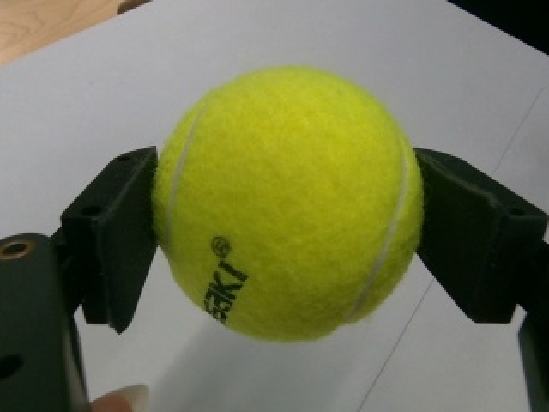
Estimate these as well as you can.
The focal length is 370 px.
More than 0.03 metres between the camera and the yellow tennis ball at (287, 201)? Answer: Yes.
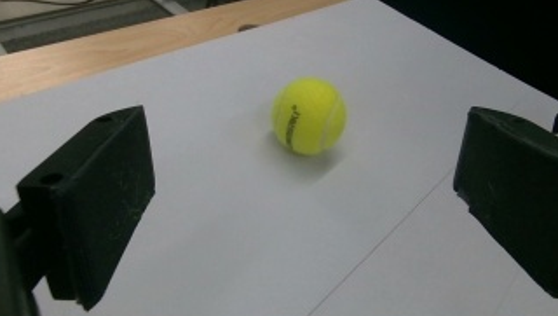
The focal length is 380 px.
More than 0.4 metres between the camera and the ball at (309, 114)? Answer: No.
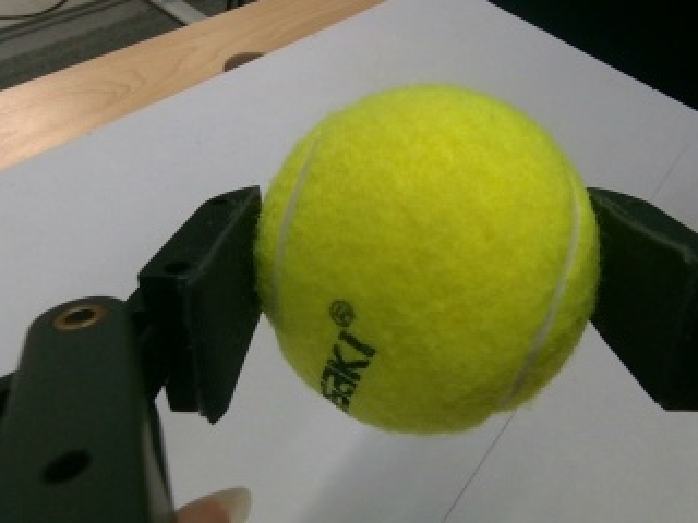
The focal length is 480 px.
More than 0.094 metres between the camera and the spot at pixel (627, 443)? Answer: Yes.
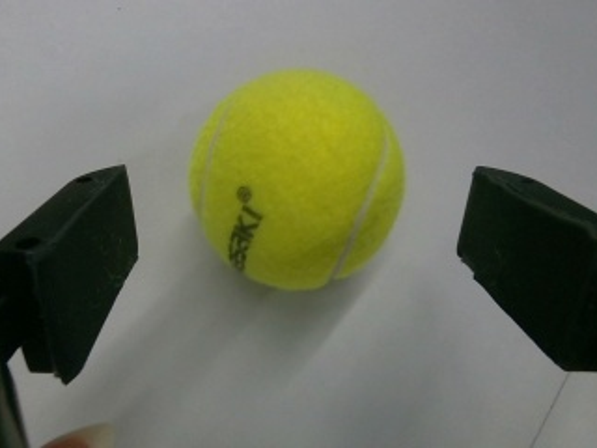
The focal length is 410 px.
More than 0.05 metres between the camera and the ball at (297, 176)? Answer: Yes.
